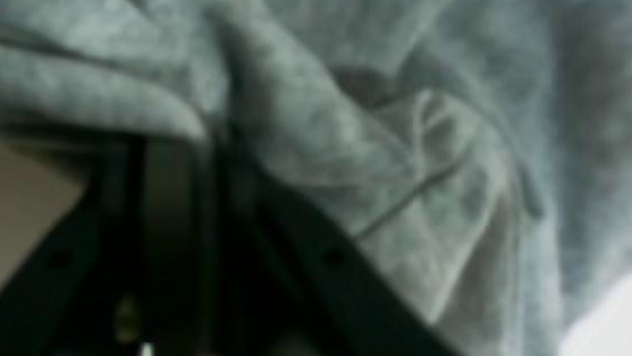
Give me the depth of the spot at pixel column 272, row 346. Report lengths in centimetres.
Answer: Approx. 8.9 centimetres
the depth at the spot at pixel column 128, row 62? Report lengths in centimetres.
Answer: Approx. 10.3 centimetres
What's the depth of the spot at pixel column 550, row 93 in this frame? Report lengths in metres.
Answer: Approx. 0.140 metres
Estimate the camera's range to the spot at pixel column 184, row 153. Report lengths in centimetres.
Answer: Approx. 9.8 centimetres
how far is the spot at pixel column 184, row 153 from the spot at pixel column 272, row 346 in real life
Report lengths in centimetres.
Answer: Approx. 3.3 centimetres
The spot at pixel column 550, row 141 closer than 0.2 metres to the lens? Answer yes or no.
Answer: Yes
